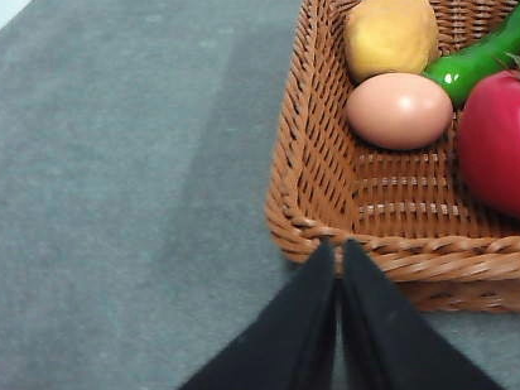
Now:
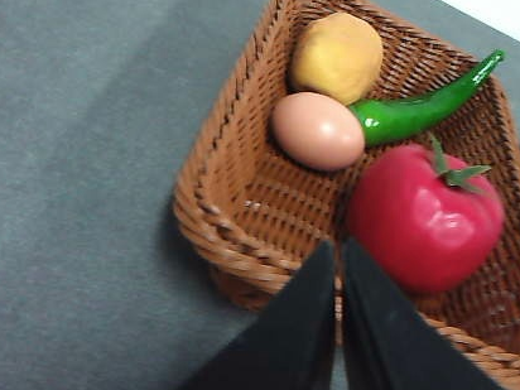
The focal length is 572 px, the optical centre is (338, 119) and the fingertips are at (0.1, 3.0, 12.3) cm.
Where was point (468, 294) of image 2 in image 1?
out of view
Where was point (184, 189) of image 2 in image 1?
[275, 217]
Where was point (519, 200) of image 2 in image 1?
out of view
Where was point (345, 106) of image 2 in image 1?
[416, 75]
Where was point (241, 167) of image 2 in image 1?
[335, 177]
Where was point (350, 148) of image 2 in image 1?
[437, 111]
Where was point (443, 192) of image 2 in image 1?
out of view
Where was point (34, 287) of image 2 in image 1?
[188, 370]
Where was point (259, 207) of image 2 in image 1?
[373, 209]
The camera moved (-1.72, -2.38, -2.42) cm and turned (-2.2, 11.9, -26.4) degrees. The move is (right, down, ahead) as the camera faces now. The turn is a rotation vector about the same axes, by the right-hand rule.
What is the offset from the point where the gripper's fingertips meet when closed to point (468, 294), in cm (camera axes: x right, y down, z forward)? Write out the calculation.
Match in image 1: out of view, so can't triangulate
Estimated depth: about 32.3 cm
Right of the camera = (x - centre x) * depth / focal length = (468 - 338) * 32.3 / 572 = 7.3 cm
Down from the camera = (y - centre y) * depth / focal length = (294 - 119) * 32.3 / 572 = 9.9 cm
Offset = (right, down, depth) - fingertips = (7.3, 9.9, 32.3) - (0.1, 3.0, 12.3) = (7.2, 6.9, 20.0) cm
Would closing now pinch that exact spot? no
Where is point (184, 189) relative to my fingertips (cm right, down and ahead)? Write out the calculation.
Match in image 1: (275, 217)
Lens distortion: small
With the camera's turn undone = (275, 217) rotated by (2.2, -11.9, 26.4) degrees = (120, 132)
Shift in x = 120 - 184 = -64 px
Pixels from centre = 120 - 338 = -218 px
Depth = (focal length * move right - pixels from centre * move ahead) / shift = (572 * (-1.72) - (-218) * (-2.42)) / (-64) = (-983.84 - 527.56) / (-64) = -1511.4 / (-64) = 23.6 cm
Right of the camera = (x - centre x) * depth / focal length = (184 - 338) * 23.6 / 572 = -6.4 cm
Down from the camera = (y - centre y) * depth / focal length = (189 - 119) * 23.6 / 572 = 2.9 cm
Offset = (right, down, depth) - fingertips = (-6.4, 2.9, 23.6) - (0.1, 3.0, 12.3) = (-6.5, -0.1, 11.3) cm
Would closing now pinch that exact spot? no
